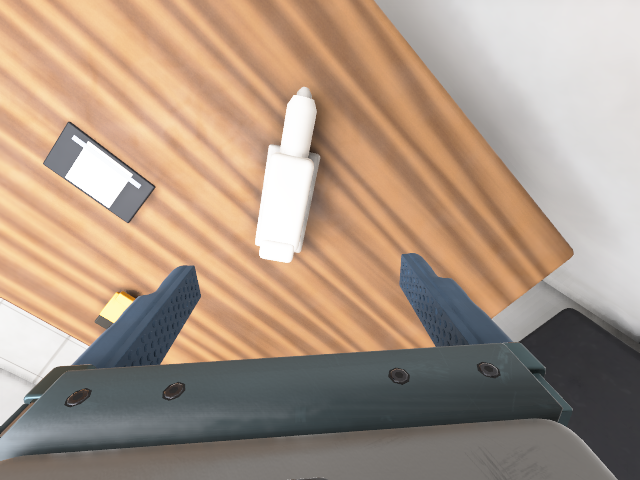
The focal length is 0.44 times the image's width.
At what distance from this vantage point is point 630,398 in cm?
74.1

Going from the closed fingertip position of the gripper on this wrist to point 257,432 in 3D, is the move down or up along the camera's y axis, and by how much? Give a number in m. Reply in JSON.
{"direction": "down", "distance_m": 0.017}

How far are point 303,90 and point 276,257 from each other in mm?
182

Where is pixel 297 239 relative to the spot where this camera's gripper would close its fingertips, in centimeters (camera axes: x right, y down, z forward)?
(-1.5, -2.0, 17.9)

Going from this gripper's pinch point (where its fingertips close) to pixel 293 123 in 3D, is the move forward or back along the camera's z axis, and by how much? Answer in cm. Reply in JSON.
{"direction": "forward", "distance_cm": 14.2}

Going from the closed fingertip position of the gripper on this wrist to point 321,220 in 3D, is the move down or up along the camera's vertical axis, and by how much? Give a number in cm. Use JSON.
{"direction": "up", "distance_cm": 4.5}

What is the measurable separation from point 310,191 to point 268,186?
6.3 cm

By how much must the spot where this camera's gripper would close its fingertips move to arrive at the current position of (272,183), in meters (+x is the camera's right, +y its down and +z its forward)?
(-0.040, -0.080, 0.153)

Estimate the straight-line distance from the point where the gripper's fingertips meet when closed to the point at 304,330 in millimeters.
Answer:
312

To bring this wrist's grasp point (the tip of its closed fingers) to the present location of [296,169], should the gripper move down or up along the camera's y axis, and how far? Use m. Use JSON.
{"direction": "up", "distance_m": 0.094}

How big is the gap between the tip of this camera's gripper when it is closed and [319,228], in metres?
0.232

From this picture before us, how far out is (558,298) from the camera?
3.976 ft

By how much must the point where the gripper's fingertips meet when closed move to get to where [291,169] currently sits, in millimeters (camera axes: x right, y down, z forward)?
(-19, -94, 149)

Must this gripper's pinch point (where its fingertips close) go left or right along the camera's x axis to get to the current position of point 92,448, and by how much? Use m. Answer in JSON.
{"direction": "left", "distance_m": 0.032}

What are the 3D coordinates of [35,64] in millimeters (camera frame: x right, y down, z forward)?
(-300, -185, 310)

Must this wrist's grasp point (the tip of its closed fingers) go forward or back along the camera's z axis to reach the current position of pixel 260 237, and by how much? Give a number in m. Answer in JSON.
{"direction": "forward", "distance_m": 0.175}

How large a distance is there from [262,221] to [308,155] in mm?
96

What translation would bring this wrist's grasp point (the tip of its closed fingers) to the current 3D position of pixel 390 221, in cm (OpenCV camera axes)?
(10.5, -4.4, 23.0)

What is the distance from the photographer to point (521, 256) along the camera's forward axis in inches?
16.56

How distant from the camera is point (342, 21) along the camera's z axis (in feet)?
1.012
